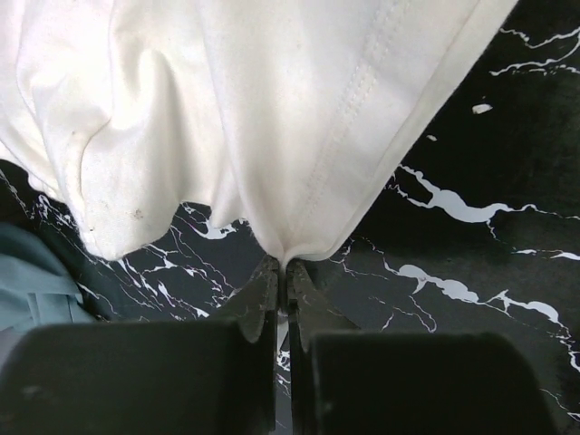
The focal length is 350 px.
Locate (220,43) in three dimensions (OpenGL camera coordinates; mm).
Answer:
(-22, 56, -110)

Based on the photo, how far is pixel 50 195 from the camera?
238mm

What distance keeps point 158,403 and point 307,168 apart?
0.102 m

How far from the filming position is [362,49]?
100mm

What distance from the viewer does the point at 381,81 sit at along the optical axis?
102 mm

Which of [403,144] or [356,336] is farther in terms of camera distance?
[403,144]

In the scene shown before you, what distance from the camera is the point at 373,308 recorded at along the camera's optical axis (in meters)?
0.154

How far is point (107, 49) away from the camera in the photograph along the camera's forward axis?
0.133 meters

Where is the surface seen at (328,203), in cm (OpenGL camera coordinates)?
(1.3, 0.6, -12.9)

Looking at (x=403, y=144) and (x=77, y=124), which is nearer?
(x=403, y=144)

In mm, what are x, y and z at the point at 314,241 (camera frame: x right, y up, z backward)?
(9, -8, -137)

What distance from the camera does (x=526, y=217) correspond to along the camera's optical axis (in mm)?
103

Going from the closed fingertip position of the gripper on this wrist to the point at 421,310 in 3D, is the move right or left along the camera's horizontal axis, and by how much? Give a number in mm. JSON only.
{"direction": "right", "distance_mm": 54}

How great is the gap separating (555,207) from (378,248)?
5.8cm

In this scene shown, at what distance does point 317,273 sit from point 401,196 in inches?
1.54

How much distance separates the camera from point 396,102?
103 millimetres

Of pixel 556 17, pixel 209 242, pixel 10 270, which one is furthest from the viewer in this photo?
pixel 10 270

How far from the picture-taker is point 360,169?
11.7 centimetres

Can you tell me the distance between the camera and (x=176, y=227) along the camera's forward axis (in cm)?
20.5

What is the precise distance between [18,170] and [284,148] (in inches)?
11.11

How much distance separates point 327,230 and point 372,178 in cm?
2.7

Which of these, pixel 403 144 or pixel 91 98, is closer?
pixel 403 144

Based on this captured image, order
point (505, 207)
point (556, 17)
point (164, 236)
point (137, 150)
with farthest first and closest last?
point (164, 236), point (137, 150), point (505, 207), point (556, 17)

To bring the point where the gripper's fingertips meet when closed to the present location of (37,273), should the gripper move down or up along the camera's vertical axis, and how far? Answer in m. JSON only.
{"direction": "down", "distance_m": 0.029}

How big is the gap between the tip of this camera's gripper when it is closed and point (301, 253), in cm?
1.5

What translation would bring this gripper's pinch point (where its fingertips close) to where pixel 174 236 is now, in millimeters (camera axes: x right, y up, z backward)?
(-68, 10, -63)

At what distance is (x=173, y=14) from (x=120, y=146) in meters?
0.051
